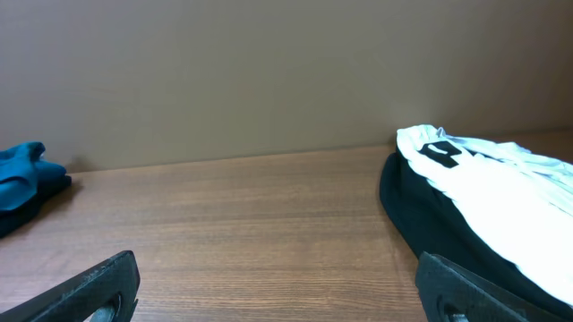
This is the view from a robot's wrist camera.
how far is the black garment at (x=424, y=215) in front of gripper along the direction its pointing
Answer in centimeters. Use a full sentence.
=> Looking down the gripper's axis, the fingertips are behind the black garment at (x=424, y=215) by 23.8 cm.
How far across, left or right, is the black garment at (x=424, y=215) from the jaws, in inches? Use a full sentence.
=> In the left-right direction, the black garment at (x=424, y=215) is displaced from the claw by 7.1 in right.
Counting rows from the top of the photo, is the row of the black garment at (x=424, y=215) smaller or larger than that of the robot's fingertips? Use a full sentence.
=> The row number is smaller for the black garment at (x=424, y=215).
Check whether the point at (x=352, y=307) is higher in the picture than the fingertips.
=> No.
